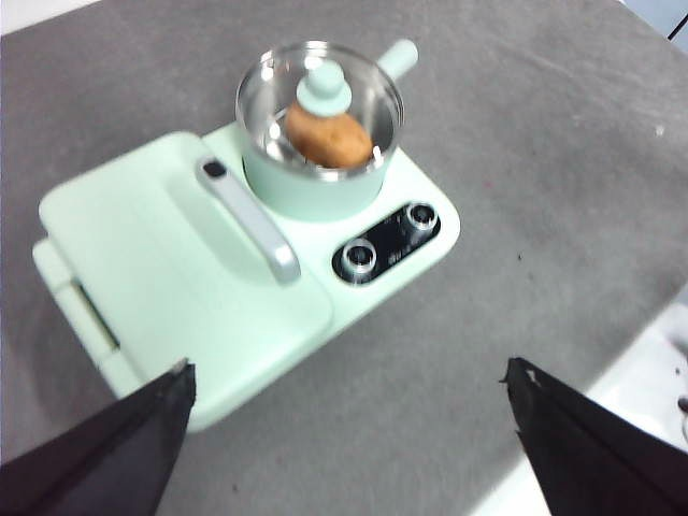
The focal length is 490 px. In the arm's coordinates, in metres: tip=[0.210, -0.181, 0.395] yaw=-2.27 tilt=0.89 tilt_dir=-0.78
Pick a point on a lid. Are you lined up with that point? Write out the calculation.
Lid: pixel (180, 285)
Where the gripper would land if lowered vertically: (313, 496)
Offset right in the picture ≈ -0.123 m
Offset up in the picture ≈ 0.156 m
Picture right, in the arm's axes = (cos(yaw), sin(yaw)) = (cos(-2.27), sin(-2.27)) = (-0.644, -0.765)
Picture up, in the arm's axes = (-sin(yaw), cos(yaw)) = (0.765, -0.644)
Move = offset right × picture right + offset up × picture up = -0.123 × (-0.644, -0.765) + 0.156 × (0.765, -0.644) = (0.199, -0.006) m
New position = tip + move = (0.210, -0.181) + (0.199, -0.006) = (0.409, -0.187) m
Distance to move = √(0.199² + (-0.006)²) = 0.199 m
Lined up (within 0.02 m)? 0.199 ≥ 0.02, so no
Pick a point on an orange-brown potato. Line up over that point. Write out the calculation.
Orange-brown potato: pixel (333, 142)
Where the gripper would land if lowered vertically: (313, 496)
Offset right in the picture ≈ 0.005 m
Offset up in the picture ≈ 0.286 m
Picture right, in the arm's axes = (cos(yaw), sin(yaw)) = (cos(-2.27), sin(-2.27)) = (-0.644, -0.765)
Picture up, in the arm's axes = (-sin(yaw), cos(yaw)) = (0.765, -0.644)
Move = offset right × picture right + offset up × picture up = 0.005 × (-0.644, -0.765) + 0.286 × (0.765, -0.644) = (0.216, -0.188) m
New position = tip + move = (0.210, -0.181) + (0.216, -0.188) = (0.426, -0.369) m
Distance to move = √(0.216² + (-0.188)²) = 0.286 m
Lined up to begin with (within 0.02 m)? 0.286 ≥ 0.02, so no
